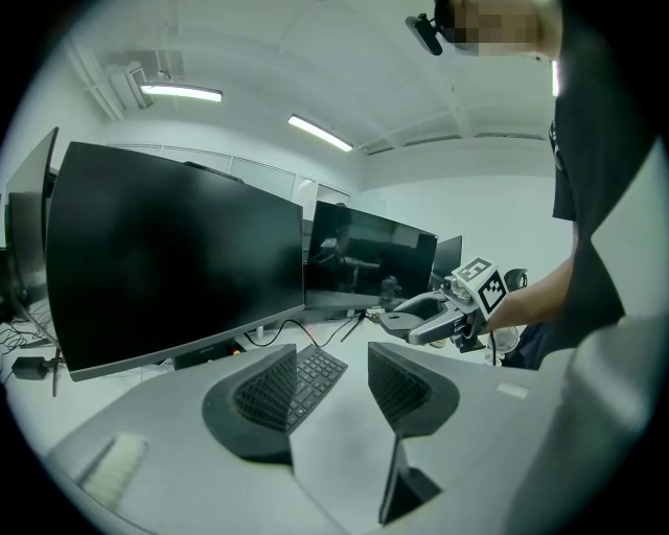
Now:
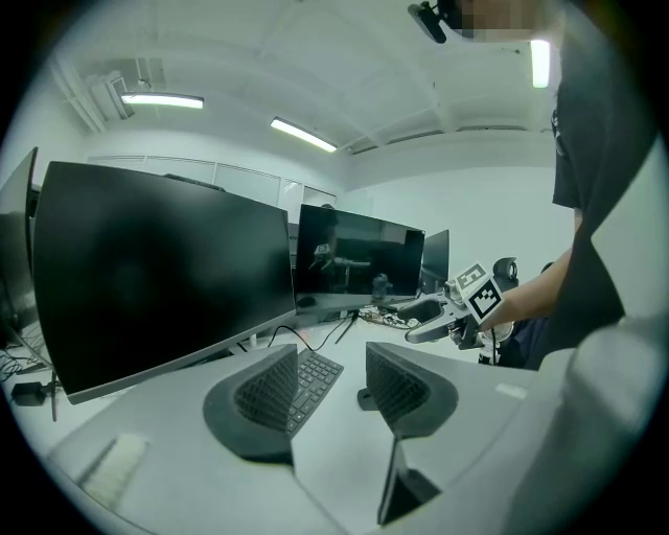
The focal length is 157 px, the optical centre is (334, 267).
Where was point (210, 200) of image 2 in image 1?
[228, 189]
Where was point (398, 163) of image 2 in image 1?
[414, 166]
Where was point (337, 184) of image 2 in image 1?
[351, 184]
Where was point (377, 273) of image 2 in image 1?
[386, 275]
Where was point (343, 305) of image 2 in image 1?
[350, 304]
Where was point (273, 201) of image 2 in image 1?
[287, 196]
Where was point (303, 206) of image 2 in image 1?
[319, 203]
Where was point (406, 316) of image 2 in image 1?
moved
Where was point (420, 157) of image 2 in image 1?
[436, 161]
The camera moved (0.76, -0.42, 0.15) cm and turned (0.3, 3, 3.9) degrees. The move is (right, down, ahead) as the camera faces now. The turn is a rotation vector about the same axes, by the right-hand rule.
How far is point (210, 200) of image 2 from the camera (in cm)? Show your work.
In image 1: (228, 189)
Lens distortion: too large to triangulate
Estimated depth: about 24.8 cm
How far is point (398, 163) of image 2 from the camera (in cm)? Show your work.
In image 1: (414, 166)
Lens distortion: too large to triangulate
Estimated depth: about 279.6 cm
